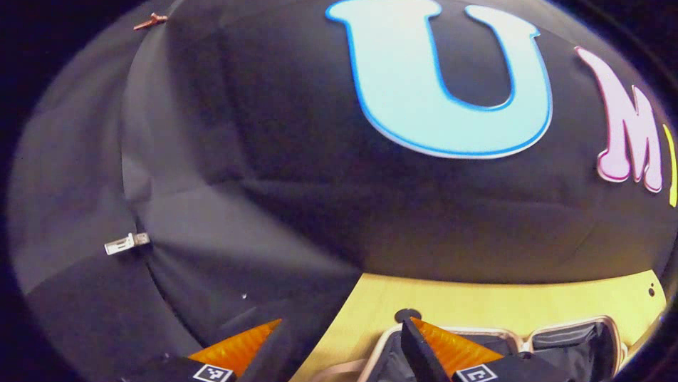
### For this image, determine the depth of pixel column 327, row 296.
(1) 49.1 centimeters
(2) 13.2 centimeters
(3) 25.5 centimeters
1

### Camera distance of pixel column 345, row 259?
(1) 46.7 centimeters
(2) 24.1 centimeters
(3) 90.4 centimeters
1

### Is pixel column 288, row 66 less than 16 centimeters away from where the picture was taken?
(1) No
(2) Yes
1

